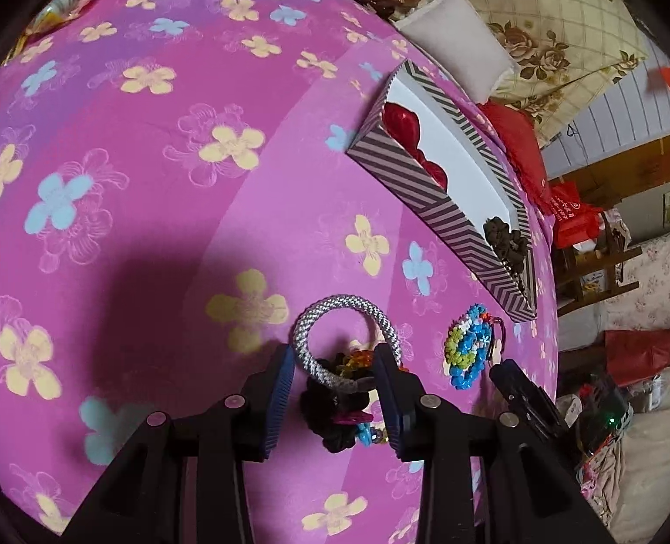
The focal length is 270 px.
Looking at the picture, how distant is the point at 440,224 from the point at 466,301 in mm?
82

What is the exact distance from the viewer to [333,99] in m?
0.199

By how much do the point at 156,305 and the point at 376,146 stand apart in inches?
6.50

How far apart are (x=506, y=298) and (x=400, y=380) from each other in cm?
25.4

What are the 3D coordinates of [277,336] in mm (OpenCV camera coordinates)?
(-28, 32, 127)

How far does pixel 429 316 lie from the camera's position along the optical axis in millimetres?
199

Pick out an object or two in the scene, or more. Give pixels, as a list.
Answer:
- silver braided hair tie [340, 310]

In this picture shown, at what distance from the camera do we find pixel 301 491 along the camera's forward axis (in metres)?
0.108

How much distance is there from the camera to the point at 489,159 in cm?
34.7

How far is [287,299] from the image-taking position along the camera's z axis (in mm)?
135

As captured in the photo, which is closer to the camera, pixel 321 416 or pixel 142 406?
pixel 142 406

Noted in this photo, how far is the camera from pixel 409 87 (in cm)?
29.5

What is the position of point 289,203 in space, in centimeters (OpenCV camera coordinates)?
(-2.6, -4.0, 15.0)

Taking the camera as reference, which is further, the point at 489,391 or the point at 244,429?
the point at 489,391

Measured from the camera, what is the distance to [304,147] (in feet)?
0.547

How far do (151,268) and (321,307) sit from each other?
89mm

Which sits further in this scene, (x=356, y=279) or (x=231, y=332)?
(x=356, y=279)

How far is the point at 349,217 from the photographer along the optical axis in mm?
174
